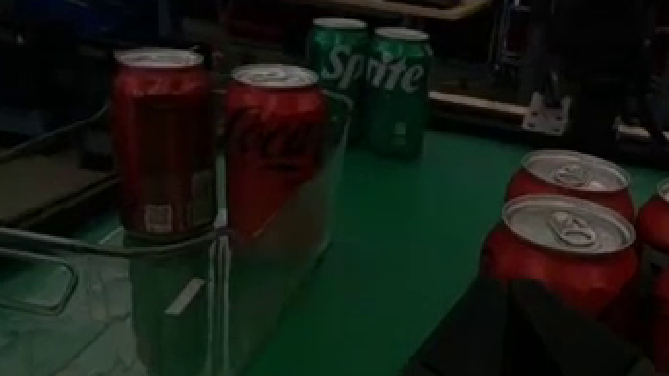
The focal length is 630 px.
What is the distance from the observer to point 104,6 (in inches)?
117.78

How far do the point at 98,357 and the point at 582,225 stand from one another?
0.261 m

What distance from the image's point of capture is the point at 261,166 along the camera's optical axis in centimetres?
40.3

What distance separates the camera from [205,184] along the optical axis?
0.452 metres

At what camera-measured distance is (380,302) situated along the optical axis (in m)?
0.411

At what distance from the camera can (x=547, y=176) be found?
0.964 ft

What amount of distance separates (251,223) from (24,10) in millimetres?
3006

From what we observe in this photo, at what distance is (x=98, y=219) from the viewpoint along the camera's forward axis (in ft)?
1.636

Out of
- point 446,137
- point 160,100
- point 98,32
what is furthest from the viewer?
point 98,32

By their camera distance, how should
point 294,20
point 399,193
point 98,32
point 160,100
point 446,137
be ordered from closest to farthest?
point 160,100 < point 399,193 < point 446,137 < point 98,32 < point 294,20

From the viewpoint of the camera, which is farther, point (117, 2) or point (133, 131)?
point (117, 2)

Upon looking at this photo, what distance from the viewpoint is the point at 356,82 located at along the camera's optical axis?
2.119 feet

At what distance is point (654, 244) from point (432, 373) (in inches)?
9.52

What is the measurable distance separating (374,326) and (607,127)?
1.441 feet

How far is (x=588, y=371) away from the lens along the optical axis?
0.218ft

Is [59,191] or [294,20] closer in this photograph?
[59,191]

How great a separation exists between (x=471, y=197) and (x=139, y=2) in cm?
283.3

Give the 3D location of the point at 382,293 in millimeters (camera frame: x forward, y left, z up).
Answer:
(422, -33, -70)

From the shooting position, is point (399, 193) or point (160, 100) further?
point (399, 193)

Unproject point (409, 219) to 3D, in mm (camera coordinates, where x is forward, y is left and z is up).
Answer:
(527, -64, -26)

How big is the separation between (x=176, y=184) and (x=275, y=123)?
9.0cm

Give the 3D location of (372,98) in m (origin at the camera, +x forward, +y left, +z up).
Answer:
(0.637, -0.040, 0.089)

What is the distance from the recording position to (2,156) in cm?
270.2
